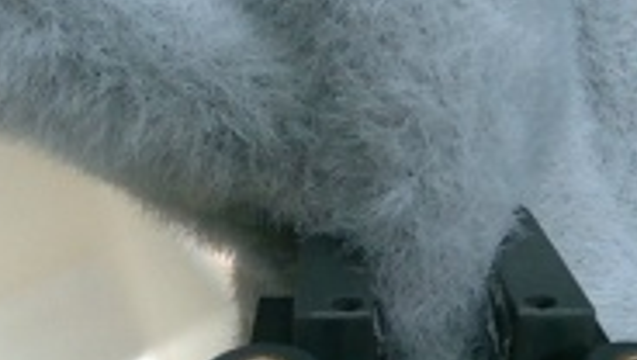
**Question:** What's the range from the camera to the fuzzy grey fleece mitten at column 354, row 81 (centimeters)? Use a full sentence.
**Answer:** The fuzzy grey fleece mitten at column 354, row 81 sits 9.2 cm from the camera.

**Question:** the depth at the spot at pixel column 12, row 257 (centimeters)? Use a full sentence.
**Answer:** Relative to the camera, the spot at pixel column 12, row 257 sits at a depth of 32.3 cm.

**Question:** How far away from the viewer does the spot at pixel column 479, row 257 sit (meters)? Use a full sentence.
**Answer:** In camera coordinates, the spot at pixel column 479, row 257 has a depth of 0.094 m.

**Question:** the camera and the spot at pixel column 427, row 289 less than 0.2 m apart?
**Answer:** Yep

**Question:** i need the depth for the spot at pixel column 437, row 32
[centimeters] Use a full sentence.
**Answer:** The spot at pixel column 437, row 32 is at a depth of 9.3 cm.

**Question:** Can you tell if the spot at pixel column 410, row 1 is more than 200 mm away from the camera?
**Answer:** Nope

